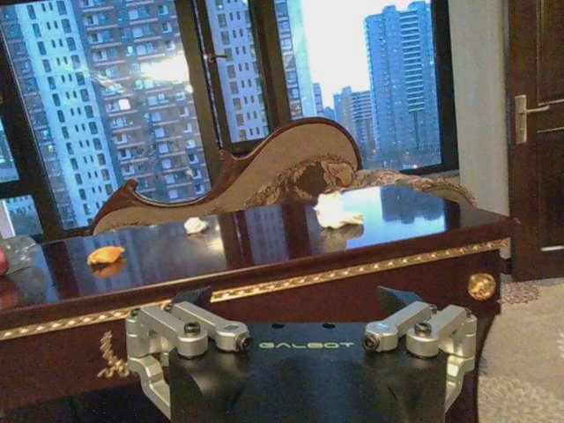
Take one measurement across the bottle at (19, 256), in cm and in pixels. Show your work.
Actual size ≈ 6.1 cm
Opposite edges: (19, 235), (19, 269)
Size in the image = 269 − 235 = 34 px
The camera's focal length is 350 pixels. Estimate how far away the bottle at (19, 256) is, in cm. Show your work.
Depth = focal length × actual size / size in the image = 350 × 6.1 / 34 = 62.8 cm
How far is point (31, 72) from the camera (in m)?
2.26
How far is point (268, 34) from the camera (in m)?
2.39
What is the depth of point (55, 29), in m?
2.23
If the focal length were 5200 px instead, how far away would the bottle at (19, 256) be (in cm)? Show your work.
Depth = focal length × actual size / size in the image = 5200 × 6.1 / 34 = 932.9 cm
